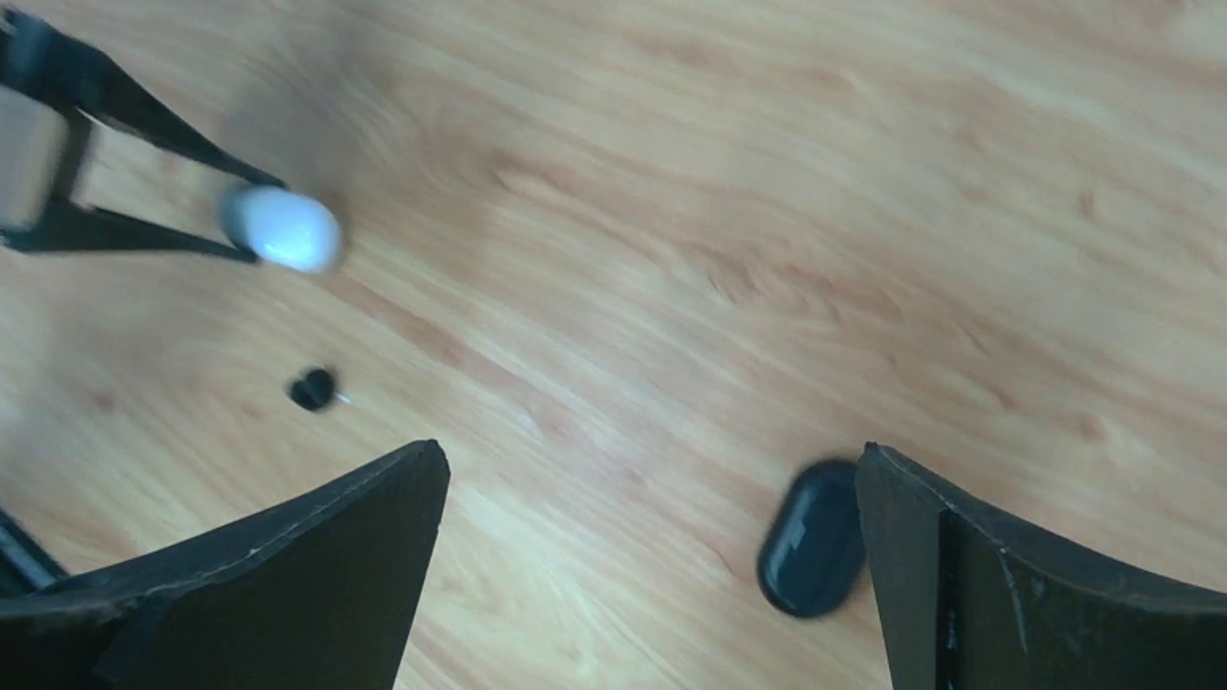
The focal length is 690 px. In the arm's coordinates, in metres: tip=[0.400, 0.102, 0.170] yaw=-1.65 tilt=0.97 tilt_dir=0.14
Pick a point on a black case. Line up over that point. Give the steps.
Black case: pixel (810, 541)
Where the gripper would land: (768, 440)
Error right in the image ≈ 0.019 m
Error up in the image ≈ -0.038 m
Image right, in the arm's axes = (cos(yaw), sin(yaw)) = (cos(-1.65), sin(-1.65)) = (-0.079, -0.997)
Image up, in the arm's axes = (-sin(yaw), cos(yaw)) = (0.997, -0.079)
Move = error right * image right + error up * image up = 0.019 * (-0.079, -0.997) + (-0.038) * (0.997, -0.079) = (-0.039, -0.016) m
Target = tip + move = (0.400, 0.102) + (-0.039, -0.016) = (0.361, 0.086) m
Distance to move = sqrt((-0.039)^2 + (-0.016)^2) = 0.042 m
Already lined up (within 0.02 m)? 0.042 >= 0.02, so no
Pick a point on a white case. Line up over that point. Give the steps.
White case: pixel (284, 228)
Where the gripper would land: (768, 440)
Error right in the image ≈ -0.242 m
Error up in the image ≈ 0.109 m
Image right, in the arm's axes = (cos(yaw), sin(yaw)) = (cos(-1.65), sin(-1.65)) = (-0.079, -0.997)
Image up, in the arm's axes = (-sin(yaw), cos(yaw)) = (0.997, -0.079)
Move = error right * image right + error up * image up = -0.242 * (-0.079, -0.997) + 0.109 * (0.997, -0.079) = (0.128, 0.233) m
Target = tip + move = (0.400, 0.102) + (0.128, 0.233) = (0.528, 0.335) m
Distance to move = sqrt(0.128^2 + 0.233^2) = 0.266 m
Already lined up (within 0.02 m)? 0.266 >= 0.02, so no
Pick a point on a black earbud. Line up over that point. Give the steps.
Black earbud: pixel (314, 388)
Where the gripper would land: (768, 440)
Error right in the image ≈ -0.245 m
Error up in the image ≈ 0.029 m
Image right, in the arm's axes = (cos(yaw), sin(yaw)) = (cos(-1.65), sin(-1.65)) = (-0.079, -0.997)
Image up, in the arm's axes = (-sin(yaw), cos(yaw)) = (0.997, -0.079)
Move = error right * image right + error up * image up = -0.245 * (-0.079, -0.997) + 0.029 * (0.997, -0.079) = (0.048, 0.242) m
Target = tip + move = (0.400, 0.102) + (0.048, 0.242) = (0.448, 0.344) m
Distance to move = sqrt(0.048^2 + 0.242^2) = 0.247 m
Already lined up (within 0.02 m)? 0.247 >= 0.02, so no
